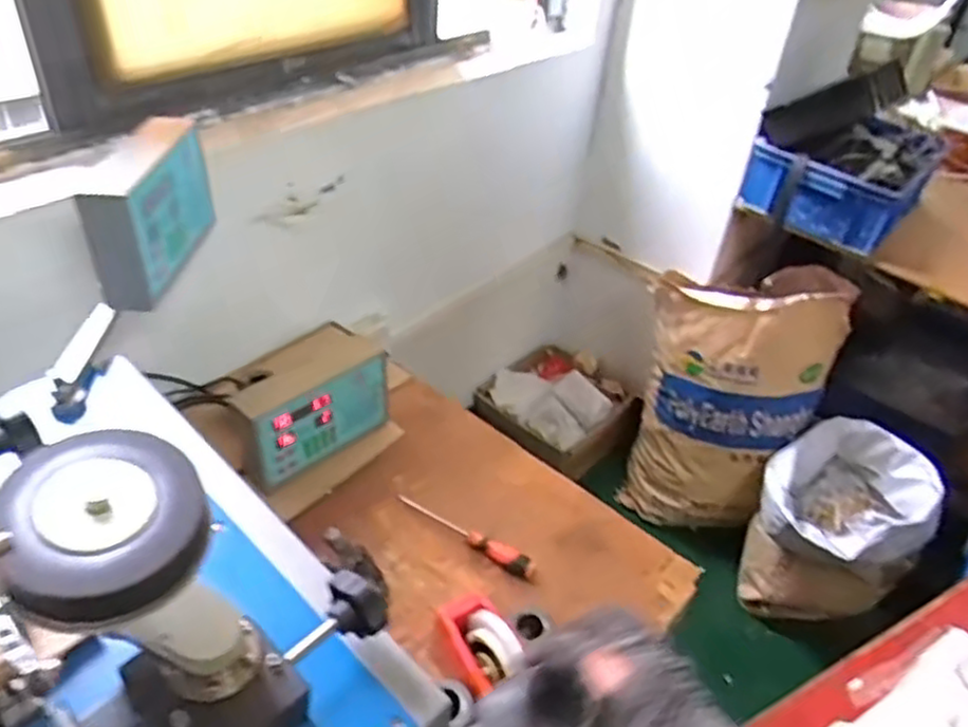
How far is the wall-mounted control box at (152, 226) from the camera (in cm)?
91.1
